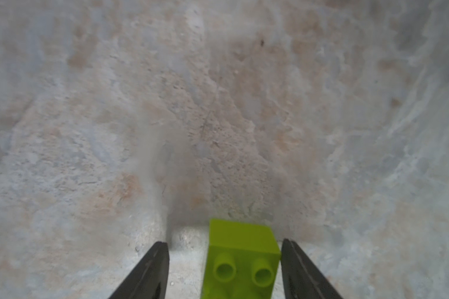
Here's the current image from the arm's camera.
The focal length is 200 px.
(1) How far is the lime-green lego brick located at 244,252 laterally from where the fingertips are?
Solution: The off-center distance of the lime-green lego brick located at 244,252 from the gripper centerline is 0.9 cm to the right.
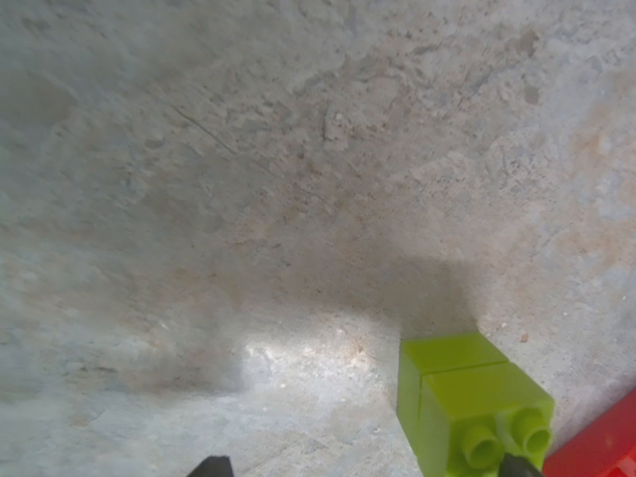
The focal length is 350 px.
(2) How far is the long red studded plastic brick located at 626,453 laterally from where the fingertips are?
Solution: The off-center distance of the long red studded plastic brick located at 626,453 from the gripper centerline is 10.6 cm to the right.
